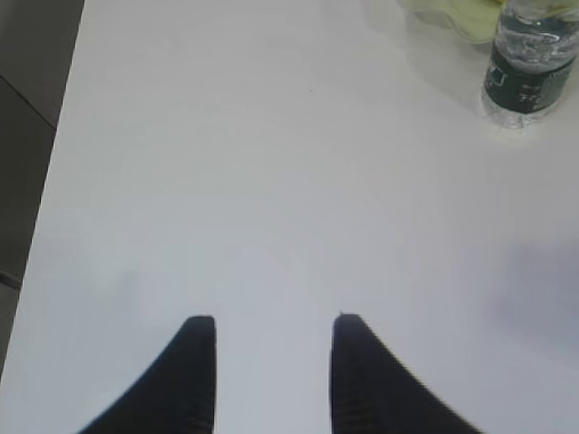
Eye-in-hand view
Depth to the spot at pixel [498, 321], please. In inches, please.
about 16.8 inches
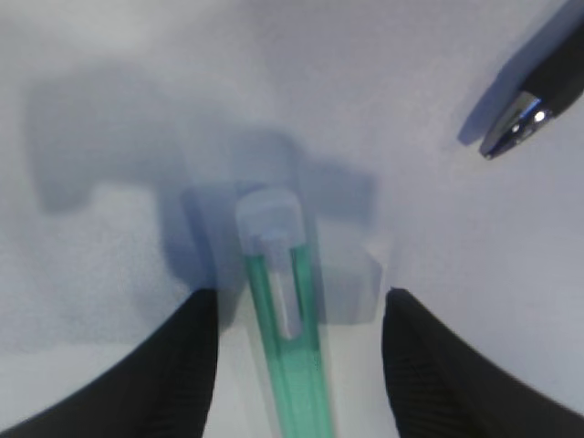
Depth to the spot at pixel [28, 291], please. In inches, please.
about 4.3 inches
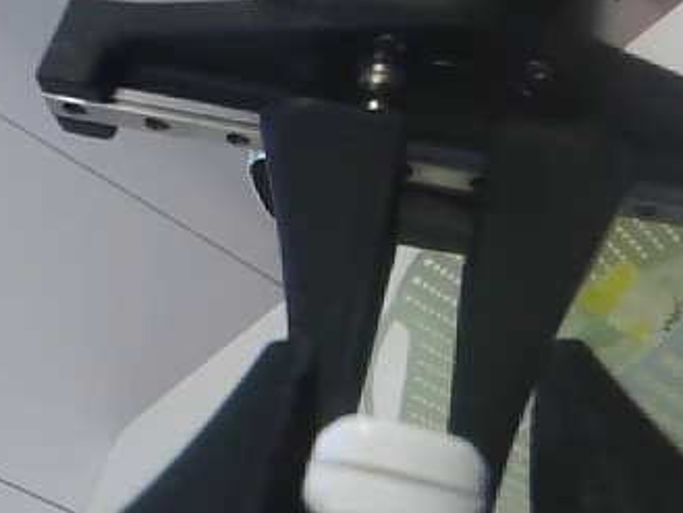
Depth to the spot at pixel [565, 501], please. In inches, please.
about 4.0 inches
